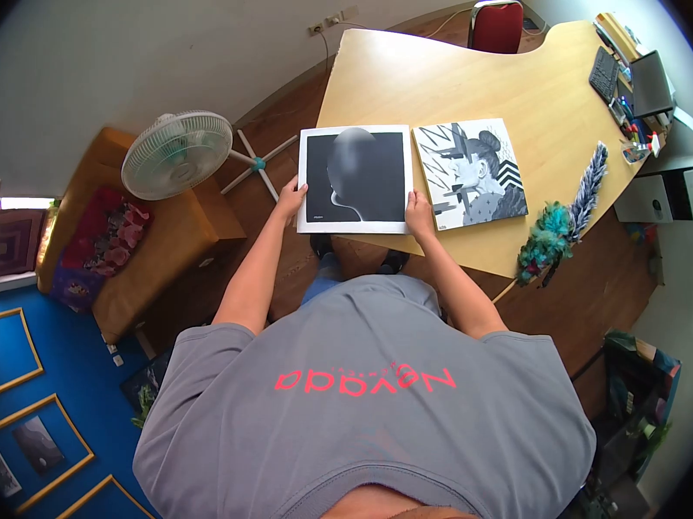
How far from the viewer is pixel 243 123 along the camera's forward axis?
55.56 inches

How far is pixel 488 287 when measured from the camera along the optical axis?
147.9 cm

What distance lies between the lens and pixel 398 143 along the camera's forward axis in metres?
0.65

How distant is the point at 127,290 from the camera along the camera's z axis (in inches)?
45.00

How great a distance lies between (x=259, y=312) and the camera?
41.2 centimetres

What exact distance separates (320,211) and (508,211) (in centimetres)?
53.0

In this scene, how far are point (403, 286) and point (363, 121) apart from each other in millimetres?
489

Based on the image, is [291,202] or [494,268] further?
[494,268]

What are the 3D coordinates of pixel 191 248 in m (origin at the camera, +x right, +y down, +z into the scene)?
(-0.750, -0.055, 1.140)

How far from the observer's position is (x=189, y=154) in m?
0.76

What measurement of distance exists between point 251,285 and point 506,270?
676mm

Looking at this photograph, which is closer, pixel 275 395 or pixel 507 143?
pixel 275 395

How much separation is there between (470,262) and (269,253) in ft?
1.75

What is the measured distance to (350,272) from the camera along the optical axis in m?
1.37

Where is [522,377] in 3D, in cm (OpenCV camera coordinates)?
(18.8, 12.5, 21.8)

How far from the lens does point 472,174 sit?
656 mm

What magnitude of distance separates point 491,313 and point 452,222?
1.092 ft

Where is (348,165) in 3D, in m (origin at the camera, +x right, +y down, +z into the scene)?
(0.007, -0.245, 0.663)

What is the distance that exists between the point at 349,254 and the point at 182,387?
121.7 cm

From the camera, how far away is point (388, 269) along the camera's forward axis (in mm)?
1394

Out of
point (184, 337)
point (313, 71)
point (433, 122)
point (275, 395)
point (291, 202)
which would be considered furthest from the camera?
point (313, 71)

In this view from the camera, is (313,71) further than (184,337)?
Yes

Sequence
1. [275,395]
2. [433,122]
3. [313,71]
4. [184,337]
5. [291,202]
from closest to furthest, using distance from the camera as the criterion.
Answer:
[275,395]
[184,337]
[291,202]
[433,122]
[313,71]
